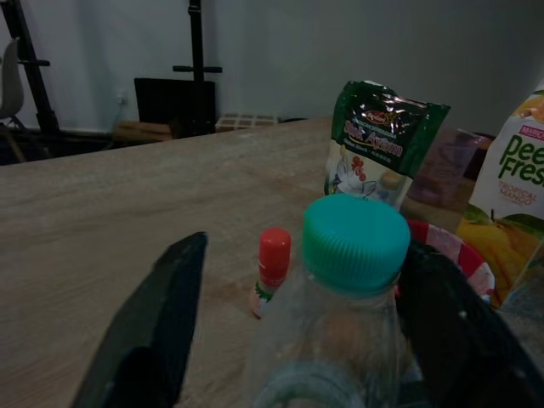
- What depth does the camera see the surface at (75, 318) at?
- Roughly 13.2 inches from the viewpoint.
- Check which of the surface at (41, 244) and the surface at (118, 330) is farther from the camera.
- The surface at (41, 244).
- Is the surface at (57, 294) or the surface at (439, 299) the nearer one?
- The surface at (439, 299), it seems.
